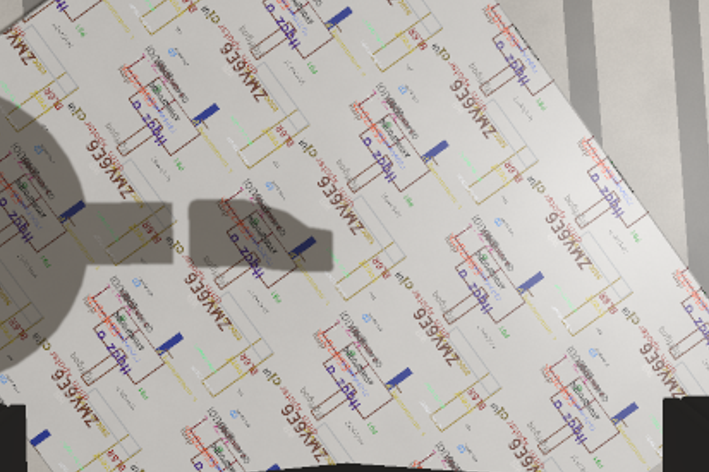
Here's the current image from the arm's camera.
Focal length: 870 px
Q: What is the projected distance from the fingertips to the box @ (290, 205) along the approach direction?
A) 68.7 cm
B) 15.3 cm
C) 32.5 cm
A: B
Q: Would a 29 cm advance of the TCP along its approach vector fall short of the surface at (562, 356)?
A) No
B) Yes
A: A
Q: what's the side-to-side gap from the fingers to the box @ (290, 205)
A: 1.8 cm left
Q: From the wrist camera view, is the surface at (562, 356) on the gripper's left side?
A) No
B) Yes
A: A
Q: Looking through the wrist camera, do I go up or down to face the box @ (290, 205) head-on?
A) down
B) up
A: B
